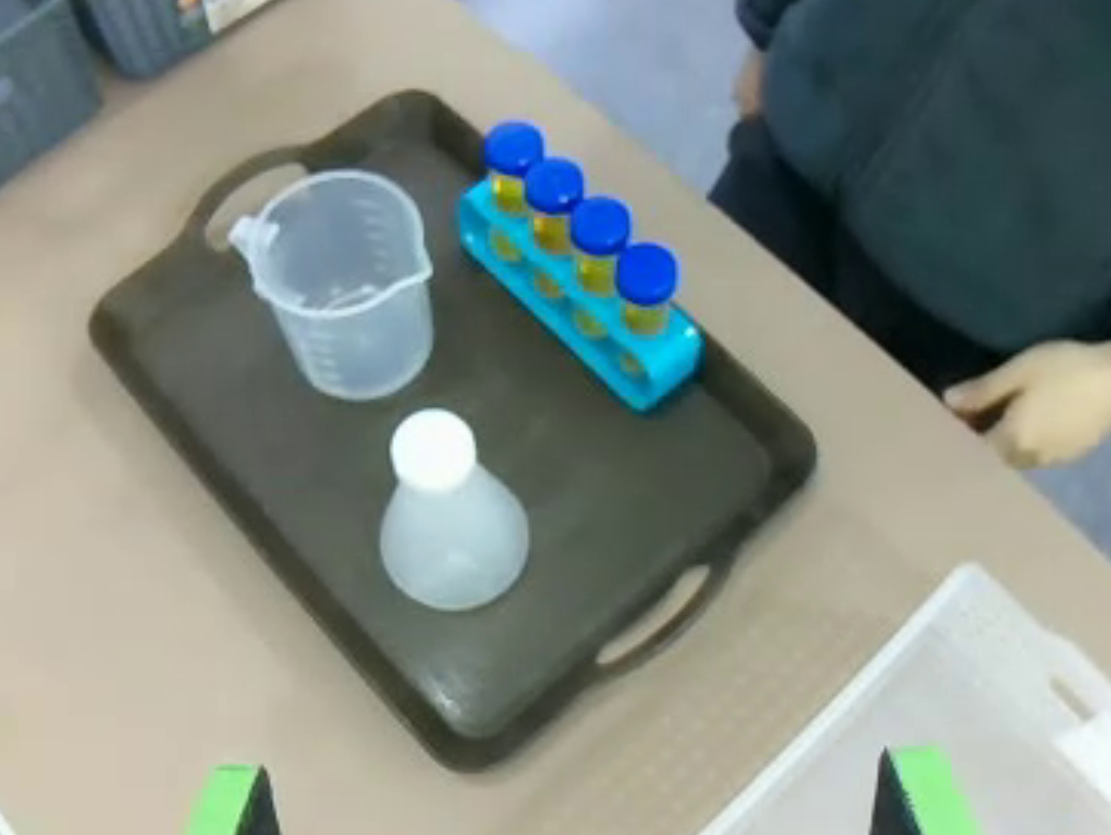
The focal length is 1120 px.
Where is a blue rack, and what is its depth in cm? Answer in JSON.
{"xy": [642, 369], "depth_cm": 63.5}
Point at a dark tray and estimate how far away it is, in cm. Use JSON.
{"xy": [636, 498], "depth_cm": 65.1}
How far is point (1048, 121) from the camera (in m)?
0.58
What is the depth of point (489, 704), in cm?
60.2
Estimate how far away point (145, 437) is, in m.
0.67
